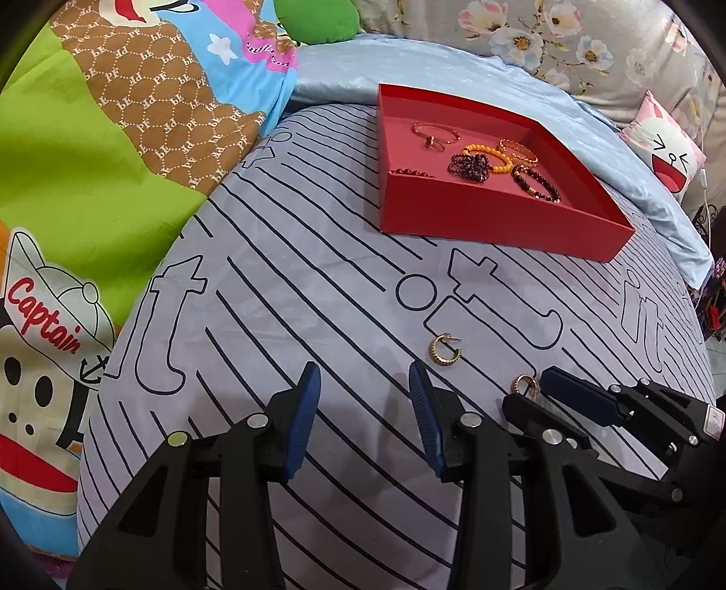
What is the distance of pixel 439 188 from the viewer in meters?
0.16

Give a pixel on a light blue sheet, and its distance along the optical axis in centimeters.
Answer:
[454,68], 49.3 centimeters

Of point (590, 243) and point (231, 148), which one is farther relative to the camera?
point (231, 148)

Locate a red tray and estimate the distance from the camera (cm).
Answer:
[490, 218], 17.3 cm

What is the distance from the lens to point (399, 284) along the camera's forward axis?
170 mm

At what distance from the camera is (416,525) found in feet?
0.32

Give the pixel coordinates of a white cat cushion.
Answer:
(667, 150)

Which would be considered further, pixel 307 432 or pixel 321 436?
pixel 321 436

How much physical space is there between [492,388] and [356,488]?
8.9cm

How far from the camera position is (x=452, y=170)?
248 millimetres

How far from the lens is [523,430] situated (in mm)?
113

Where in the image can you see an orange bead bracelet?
(488, 157)

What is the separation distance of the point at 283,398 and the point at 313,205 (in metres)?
0.15

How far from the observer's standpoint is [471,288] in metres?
0.17

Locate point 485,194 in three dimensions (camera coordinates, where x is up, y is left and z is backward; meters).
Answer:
(0.063, -0.077, -0.156)

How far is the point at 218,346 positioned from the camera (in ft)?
0.45

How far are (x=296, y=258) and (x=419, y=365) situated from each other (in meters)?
0.10

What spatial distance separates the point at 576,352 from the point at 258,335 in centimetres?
20.7

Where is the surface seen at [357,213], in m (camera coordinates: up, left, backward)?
(0.061, 0.004, -0.202)

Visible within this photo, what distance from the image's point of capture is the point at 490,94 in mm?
381

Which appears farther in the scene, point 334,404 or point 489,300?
point 489,300

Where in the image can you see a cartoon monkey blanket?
(91,159)
